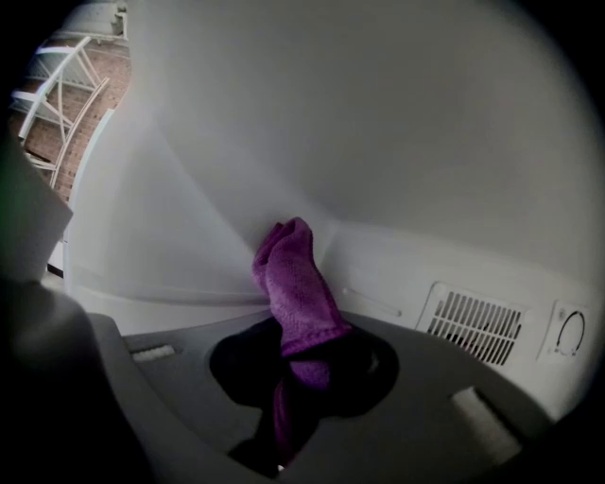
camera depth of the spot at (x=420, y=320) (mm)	90
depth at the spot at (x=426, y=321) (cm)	8.7
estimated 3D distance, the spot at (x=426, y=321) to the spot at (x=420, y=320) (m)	0.006
